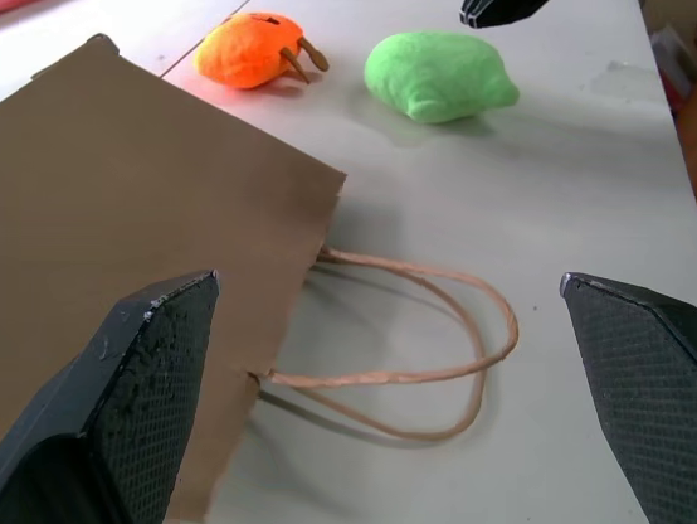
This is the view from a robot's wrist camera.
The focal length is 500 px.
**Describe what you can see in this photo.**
A brown paper bag with twisted cord handles lies on a pale tabletop, between two dark gripper fingers with textured pads. Beyond it are two soft plush objects, one of them with a pair of short brown prongs sticking out. Part of another dark object shows at the top edge.

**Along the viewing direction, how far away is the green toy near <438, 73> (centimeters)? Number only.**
32.9

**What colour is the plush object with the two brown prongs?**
It is bright orange.

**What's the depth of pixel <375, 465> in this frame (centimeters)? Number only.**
19.0

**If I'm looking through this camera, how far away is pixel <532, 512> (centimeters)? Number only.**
18.2

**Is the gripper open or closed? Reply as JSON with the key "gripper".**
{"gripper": "open"}

